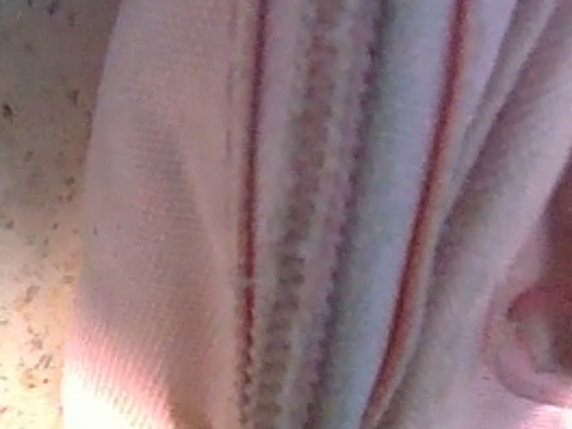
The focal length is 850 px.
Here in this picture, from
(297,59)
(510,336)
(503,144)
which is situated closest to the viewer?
(297,59)

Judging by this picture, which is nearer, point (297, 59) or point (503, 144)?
point (297, 59)

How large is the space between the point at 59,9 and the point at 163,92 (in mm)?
34

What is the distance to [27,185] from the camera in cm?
12.3

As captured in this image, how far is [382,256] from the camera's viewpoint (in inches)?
2.92

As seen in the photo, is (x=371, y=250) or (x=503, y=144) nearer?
(x=371, y=250)

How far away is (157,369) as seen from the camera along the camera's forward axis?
0.338 ft

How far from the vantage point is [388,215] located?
74mm

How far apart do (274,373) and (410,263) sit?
0.017 m

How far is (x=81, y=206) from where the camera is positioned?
0.132 meters

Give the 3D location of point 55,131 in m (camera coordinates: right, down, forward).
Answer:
(-0.034, -0.012, 0.123)

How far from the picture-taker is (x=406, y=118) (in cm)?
7.2

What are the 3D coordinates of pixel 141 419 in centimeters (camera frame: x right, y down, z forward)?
(-1.8, 2.6, 10.7)

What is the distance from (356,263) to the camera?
7.3 centimetres

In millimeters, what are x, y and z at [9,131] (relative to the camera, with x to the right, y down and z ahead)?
(-39, -12, 118)

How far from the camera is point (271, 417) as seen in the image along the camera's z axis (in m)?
0.074

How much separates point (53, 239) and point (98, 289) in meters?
0.027

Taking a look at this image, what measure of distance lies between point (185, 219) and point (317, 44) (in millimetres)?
31

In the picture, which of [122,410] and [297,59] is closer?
[297,59]

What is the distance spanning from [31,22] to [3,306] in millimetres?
44

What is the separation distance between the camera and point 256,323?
0.246 ft

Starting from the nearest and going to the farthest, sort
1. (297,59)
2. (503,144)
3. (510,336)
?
1. (297,59)
2. (503,144)
3. (510,336)
